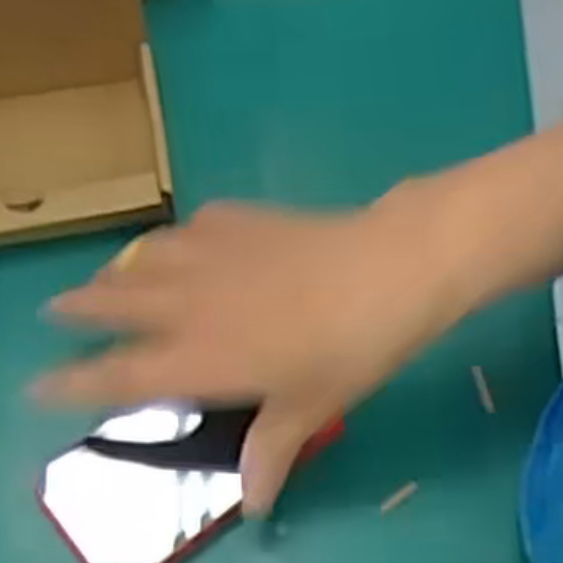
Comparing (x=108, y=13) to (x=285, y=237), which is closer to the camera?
(x=285, y=237)

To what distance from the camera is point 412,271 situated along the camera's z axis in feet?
1.280

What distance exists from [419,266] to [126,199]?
0.179m

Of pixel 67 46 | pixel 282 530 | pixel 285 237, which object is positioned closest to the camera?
pixel 285 237

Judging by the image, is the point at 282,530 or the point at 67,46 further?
the point at 67,46

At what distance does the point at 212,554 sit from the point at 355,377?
123 mm

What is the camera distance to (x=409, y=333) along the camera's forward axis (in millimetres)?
391

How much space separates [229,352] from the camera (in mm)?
424

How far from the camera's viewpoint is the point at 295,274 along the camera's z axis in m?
0.417

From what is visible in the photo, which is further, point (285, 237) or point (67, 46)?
point (67, 46)

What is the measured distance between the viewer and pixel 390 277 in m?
0.394

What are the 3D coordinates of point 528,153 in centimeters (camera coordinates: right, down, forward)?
(8.0, -4.2, 39.1)

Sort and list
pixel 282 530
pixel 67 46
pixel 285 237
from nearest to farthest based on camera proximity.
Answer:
pixel 285 237
pixel 282 530
pixel 67 46

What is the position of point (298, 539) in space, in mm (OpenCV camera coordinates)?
(7, 107, 490)

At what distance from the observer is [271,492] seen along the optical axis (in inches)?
17.23

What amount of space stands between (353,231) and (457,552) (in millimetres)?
158

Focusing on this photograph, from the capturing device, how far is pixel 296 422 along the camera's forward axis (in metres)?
0.421

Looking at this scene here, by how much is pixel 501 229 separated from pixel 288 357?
0.086m

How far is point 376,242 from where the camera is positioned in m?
0.401

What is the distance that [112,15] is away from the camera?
0.535 metres

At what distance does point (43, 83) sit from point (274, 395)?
8.90 inches

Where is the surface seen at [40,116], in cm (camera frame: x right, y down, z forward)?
(-11.7, -8.0, 57.2)

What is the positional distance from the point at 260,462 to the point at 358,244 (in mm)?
89
